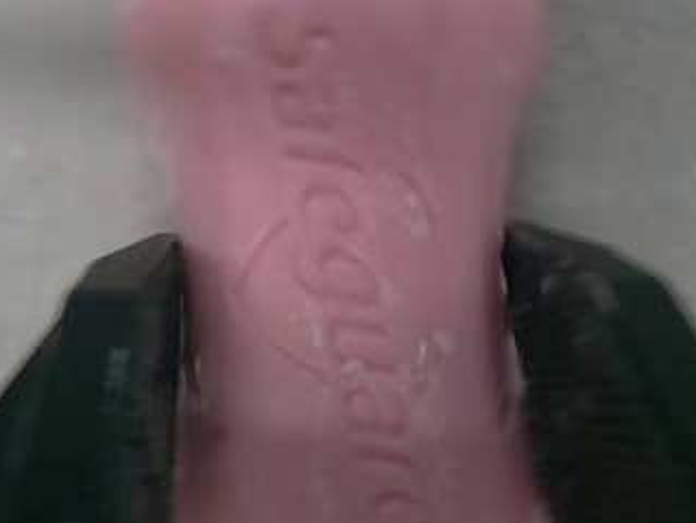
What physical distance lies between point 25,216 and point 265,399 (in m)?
0.04

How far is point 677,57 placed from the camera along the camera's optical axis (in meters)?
0.11

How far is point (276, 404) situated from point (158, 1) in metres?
0.04

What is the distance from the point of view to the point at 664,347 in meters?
0.07

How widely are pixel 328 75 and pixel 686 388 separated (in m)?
0.04

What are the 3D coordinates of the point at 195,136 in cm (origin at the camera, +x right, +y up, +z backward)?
(-1.5, 1.3, -8.4)

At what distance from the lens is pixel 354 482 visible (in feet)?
0.28

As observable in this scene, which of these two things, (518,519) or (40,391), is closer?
(40,391)

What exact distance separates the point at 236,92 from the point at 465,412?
3.8cm

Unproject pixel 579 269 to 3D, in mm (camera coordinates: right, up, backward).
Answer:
(20, -1, -79)

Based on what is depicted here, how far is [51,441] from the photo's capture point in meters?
0.06

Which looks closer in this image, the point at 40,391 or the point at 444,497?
the point at 40,391

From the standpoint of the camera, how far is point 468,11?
0.271 feet

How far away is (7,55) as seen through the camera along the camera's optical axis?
9.8cm

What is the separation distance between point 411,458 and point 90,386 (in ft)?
0.11

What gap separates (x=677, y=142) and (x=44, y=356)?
0.08m

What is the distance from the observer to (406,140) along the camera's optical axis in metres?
0.08

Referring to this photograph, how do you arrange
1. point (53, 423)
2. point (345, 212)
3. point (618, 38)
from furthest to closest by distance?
point (618, 38)
point (345, 212)
point (53, 423)

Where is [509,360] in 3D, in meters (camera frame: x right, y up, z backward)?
(0.016, -0.010, -0.091)

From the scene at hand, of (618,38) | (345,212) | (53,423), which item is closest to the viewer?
(53,423)

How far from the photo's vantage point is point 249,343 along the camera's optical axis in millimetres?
85

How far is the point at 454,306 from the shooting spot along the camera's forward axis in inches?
3.40
